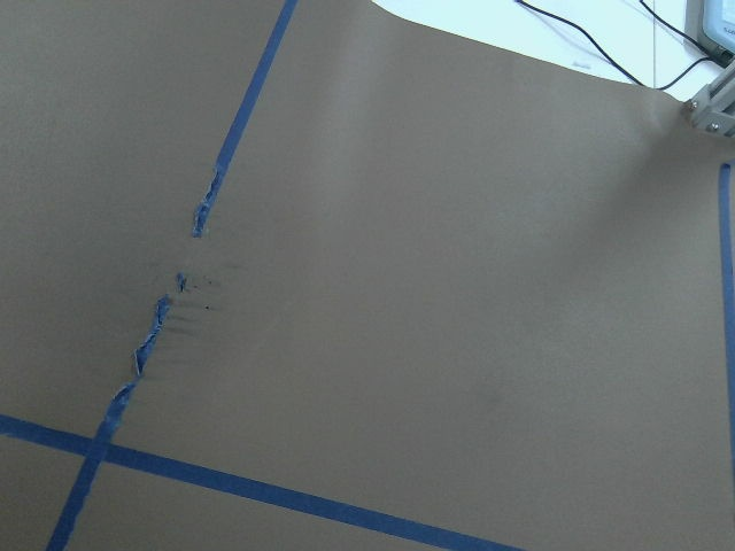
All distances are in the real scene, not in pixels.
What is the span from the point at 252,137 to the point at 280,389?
0.627 ft

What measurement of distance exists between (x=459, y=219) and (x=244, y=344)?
0.182 m

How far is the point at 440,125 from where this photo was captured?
433 millimetres

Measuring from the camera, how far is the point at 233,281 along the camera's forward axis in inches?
13.95

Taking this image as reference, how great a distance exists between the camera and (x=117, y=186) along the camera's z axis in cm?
36.8

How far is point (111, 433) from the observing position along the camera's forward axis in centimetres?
30.7

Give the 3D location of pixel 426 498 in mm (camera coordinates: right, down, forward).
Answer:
(35, 132, 320)

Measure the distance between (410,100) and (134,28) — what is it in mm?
228

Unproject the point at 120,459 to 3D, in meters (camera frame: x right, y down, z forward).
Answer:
(-0.141, 0.103, 0.303)

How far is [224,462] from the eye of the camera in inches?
12.23

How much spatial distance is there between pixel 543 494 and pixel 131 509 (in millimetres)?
242

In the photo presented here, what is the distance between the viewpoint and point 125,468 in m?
0.301

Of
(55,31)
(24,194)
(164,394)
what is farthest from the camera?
(55,31)

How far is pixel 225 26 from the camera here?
0.439 meters

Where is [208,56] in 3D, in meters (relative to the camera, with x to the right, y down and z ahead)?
(-0.127, -0.176, 0.424)

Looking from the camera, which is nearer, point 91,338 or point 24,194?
point 91,338

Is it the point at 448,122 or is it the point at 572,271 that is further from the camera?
the point at 448,122

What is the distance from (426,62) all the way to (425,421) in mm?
301

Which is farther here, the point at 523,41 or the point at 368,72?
the point at 523,41

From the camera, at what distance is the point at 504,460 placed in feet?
1.099

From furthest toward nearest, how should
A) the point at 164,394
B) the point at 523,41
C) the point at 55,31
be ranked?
the point at 523,41, the point at 55,31, the point at 164,394

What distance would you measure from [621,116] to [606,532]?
1.109ft

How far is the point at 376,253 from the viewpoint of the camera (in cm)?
37.9
